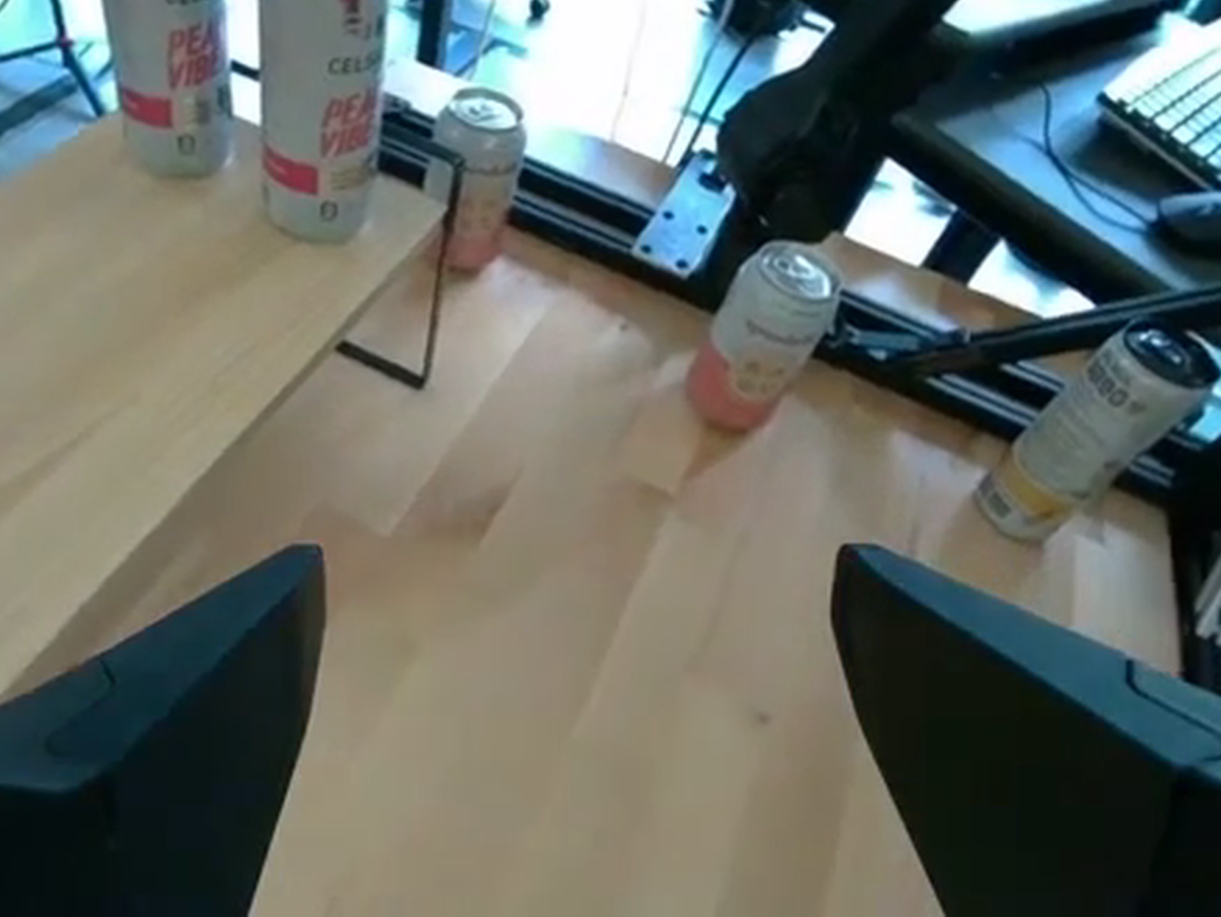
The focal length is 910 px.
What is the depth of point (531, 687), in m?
0.480
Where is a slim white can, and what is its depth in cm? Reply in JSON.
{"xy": [483, 135], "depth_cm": 60.7}
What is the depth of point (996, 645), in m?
0.076
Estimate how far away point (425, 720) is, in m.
0.458
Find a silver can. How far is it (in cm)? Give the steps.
Location: (347, 40)
Edges: (263, 78), (380, 78)
Span in the image = 380 - 263 = 117 px
Actual span: about 5.1 cm
Depth = focal length * actual span / span in the image = 910 * 5.1 / 117 = 39.7 cm
